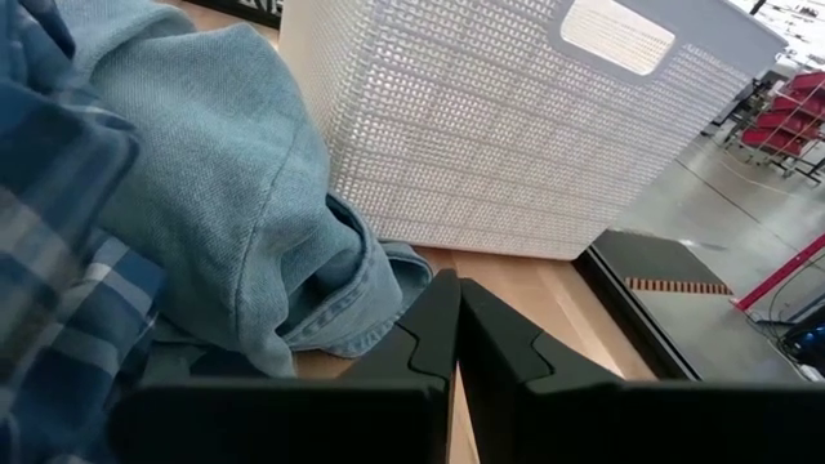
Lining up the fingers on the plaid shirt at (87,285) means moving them 0.092 meters left and 0.007 meters up.
